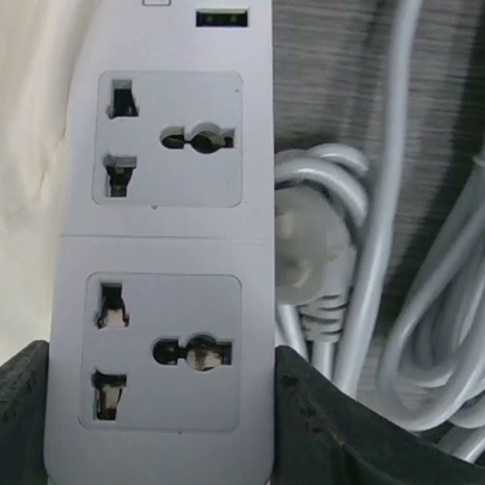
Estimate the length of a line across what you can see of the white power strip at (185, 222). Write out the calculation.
Actual span: about 4.4 cm
Endpoints: (65, 221), (273, 223)
Apparent span = sqrt((273 - 65)^2 + (223 - 221)^2) = 208 px
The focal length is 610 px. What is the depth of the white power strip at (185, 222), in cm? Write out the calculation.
Depth = focal length * actual span / apparent span = 610 * 4.4 / 208 = 12.9 cm
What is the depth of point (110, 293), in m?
0.129
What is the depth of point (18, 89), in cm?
16.7
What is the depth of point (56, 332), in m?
0.127
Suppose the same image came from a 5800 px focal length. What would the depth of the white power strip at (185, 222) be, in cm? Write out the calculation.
Depth = focal length * actual span / apparent span = 5800 * 4.4 / 208 = 122.7 cm
